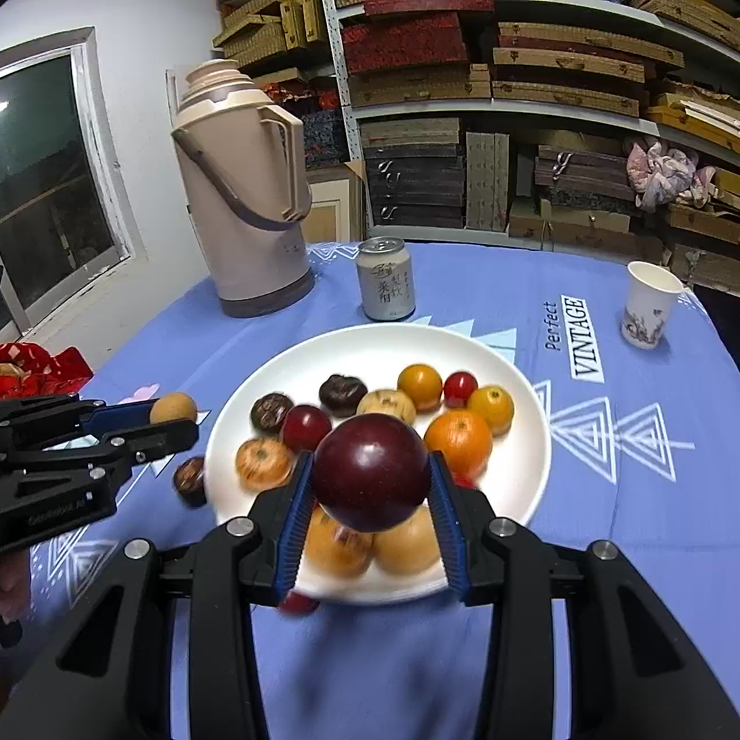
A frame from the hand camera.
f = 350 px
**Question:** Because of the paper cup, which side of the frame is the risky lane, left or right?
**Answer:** Right.

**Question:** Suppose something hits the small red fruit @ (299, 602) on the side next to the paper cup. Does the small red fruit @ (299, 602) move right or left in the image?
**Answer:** Left.

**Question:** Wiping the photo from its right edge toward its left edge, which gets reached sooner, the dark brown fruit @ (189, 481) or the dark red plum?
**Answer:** The dark red plum.

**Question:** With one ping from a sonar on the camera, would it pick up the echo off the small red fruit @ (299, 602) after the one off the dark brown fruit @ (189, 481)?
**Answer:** No.

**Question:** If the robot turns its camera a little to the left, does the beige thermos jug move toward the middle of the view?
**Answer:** Yes.

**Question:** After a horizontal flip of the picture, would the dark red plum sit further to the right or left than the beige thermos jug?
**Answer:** Left.

